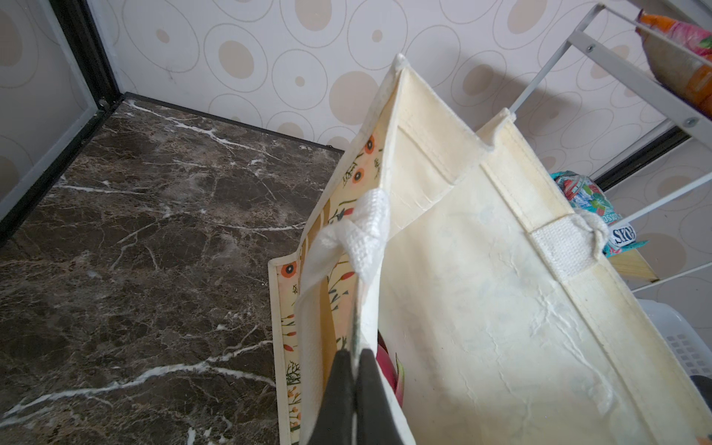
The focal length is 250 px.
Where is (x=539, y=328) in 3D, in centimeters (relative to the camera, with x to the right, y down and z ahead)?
(14.9, 7.7, 19.7)

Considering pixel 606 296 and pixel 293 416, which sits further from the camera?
pixel 293 416

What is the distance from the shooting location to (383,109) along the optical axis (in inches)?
5.23

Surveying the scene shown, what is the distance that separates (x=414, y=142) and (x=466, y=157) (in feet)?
0.114

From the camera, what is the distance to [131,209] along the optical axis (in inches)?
13.12

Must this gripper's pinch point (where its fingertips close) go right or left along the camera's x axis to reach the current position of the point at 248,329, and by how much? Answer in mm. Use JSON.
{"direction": "left", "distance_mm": 126}

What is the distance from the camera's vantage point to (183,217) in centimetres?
35.2

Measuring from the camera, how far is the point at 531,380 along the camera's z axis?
205 mm

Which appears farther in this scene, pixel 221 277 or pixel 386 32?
pixel 386 32

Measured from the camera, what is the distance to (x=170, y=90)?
1.525ft

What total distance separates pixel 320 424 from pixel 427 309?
8.52 inches

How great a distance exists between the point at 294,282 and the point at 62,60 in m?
0.474

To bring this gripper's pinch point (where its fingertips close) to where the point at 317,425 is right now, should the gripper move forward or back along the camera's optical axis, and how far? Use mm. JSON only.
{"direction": "back", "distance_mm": 33}

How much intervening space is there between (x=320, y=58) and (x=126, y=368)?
490mm

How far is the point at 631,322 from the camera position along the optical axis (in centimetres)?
16.5

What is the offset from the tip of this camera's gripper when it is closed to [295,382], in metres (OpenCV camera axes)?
(-0.066, 0.121, 0.196)

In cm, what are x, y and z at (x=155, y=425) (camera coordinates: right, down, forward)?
(-18.7, 17.9, 23.5)

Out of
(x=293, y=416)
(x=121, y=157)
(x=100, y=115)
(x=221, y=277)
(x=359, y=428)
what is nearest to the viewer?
(x=359, y=428)

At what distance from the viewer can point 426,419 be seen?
0.266m

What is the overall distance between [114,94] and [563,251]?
26.73 inches

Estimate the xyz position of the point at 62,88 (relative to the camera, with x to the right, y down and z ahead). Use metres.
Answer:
(-0.449, -0.197, 0.382)

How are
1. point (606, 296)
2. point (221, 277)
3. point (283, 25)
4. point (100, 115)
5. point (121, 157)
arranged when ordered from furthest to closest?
point (100, 115) → point (283, 25) → point (121, 157) → point (221, 277) → point (606, 296)

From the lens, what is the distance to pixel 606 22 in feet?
1.421

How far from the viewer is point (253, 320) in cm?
31.1

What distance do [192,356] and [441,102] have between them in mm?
329

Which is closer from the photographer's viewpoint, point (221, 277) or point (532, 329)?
point (532, 329)

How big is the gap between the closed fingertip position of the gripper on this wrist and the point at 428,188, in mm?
125
